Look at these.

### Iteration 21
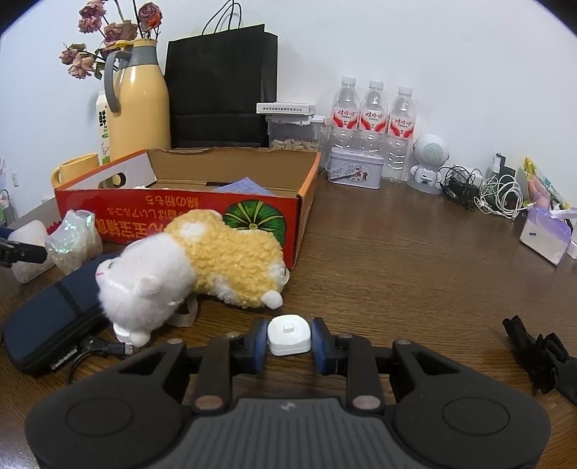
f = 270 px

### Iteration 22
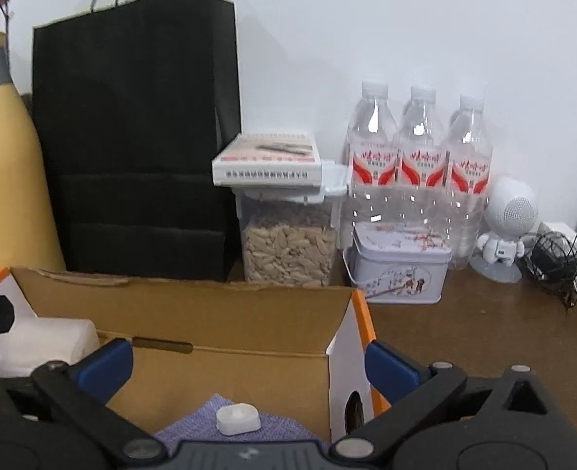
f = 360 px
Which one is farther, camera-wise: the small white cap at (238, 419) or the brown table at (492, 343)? The brown table
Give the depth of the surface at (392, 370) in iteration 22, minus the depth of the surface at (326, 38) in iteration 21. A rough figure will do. -0.34 m
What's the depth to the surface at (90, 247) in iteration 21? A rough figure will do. About 0.21 m
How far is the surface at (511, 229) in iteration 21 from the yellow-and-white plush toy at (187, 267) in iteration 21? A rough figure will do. About 0.57 m
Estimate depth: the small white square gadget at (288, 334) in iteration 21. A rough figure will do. About 0.13 m
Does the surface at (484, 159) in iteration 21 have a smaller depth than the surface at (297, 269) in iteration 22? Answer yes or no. No
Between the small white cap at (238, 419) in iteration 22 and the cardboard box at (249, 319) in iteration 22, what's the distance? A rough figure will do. About 0.09 m
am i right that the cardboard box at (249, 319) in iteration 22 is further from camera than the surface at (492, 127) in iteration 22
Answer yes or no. No
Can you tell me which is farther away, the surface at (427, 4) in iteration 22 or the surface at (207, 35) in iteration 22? The surface at (427, 4) in iteration 22
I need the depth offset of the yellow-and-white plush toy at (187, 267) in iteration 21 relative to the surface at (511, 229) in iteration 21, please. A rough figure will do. About -0.23 m
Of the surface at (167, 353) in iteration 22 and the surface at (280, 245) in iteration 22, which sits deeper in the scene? The surface at (280, 245) in iteration 22
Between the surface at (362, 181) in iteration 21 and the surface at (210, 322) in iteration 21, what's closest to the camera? The surface at (210, 322) in iteration 21
